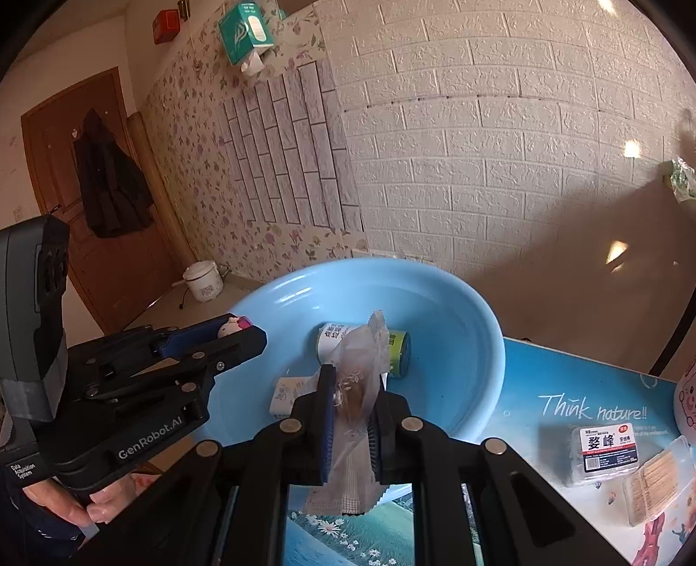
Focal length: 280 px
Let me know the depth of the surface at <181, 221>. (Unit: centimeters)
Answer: 176.9 centimeters.
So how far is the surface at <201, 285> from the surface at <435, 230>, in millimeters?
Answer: 1435 millimeters.
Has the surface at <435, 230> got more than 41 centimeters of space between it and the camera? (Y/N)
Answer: Y.
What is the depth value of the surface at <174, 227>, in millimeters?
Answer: 1771 millimeters.
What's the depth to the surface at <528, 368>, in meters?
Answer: 0.240 meters.
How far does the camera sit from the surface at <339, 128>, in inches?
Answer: 28.5 inches.
